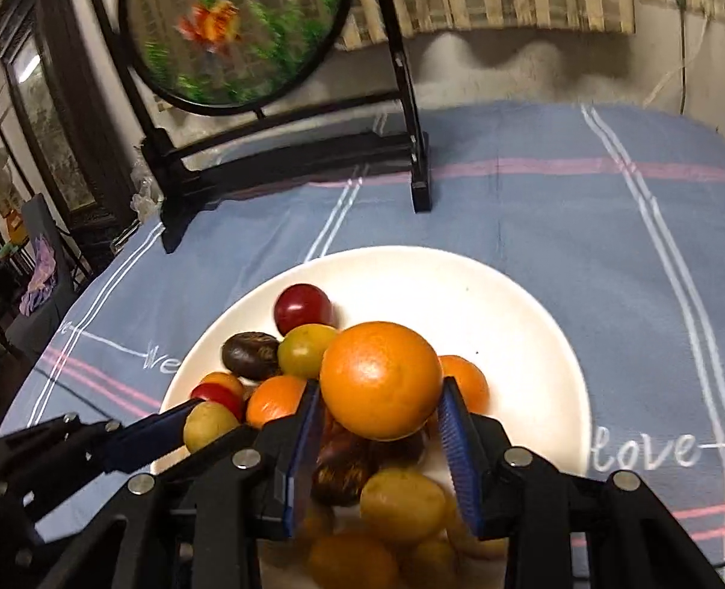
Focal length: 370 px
estimated depth of the spot at pixel (141, 417): 25.7 centimetres
measured depth of the spot at pixel (437, 365): 10.8 centimetres
sensor-to-spot at pixel (593, 276) distance: 22.8 centimetres
farther of the spot at pixel (334, 515) and the spot at pixel (124, 461): The spot at pixel (334, 515)
the spot at pixel (226, 471) range from camera: 7.3 centimetres
the spot at pixel (208, 319) camera distance: 31.3 centimetres
